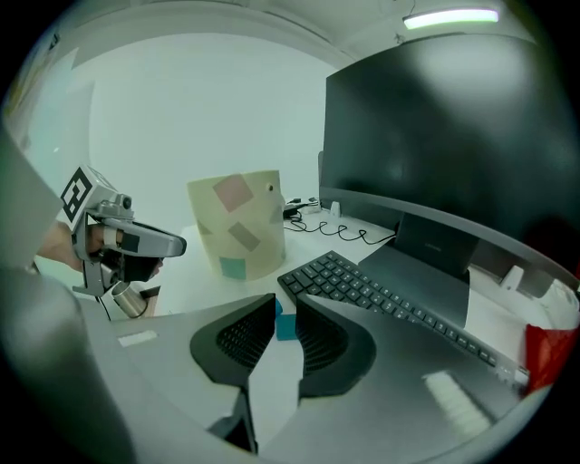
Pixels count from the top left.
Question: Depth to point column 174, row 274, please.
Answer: 25.0 centimetres

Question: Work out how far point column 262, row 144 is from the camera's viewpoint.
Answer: 59.9 centimetres

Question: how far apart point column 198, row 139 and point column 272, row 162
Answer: 36.2 centimetres

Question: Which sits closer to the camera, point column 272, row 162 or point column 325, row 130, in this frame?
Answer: Point column 325, row 130

